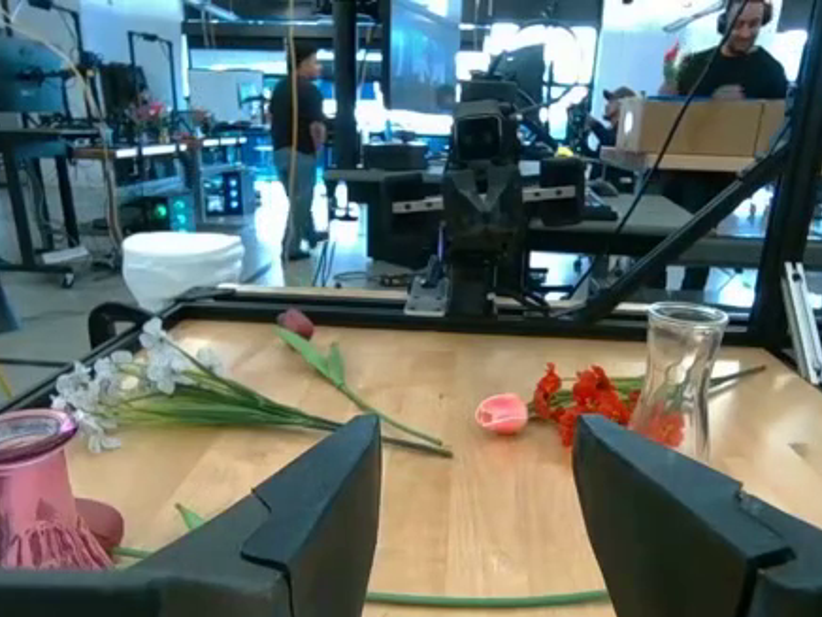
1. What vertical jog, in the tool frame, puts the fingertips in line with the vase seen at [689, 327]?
down 8.0 cm
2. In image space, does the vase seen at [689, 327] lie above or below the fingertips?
above
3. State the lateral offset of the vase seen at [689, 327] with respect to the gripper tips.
right 17.4 cm
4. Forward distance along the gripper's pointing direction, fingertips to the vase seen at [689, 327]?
around 31.5 cm
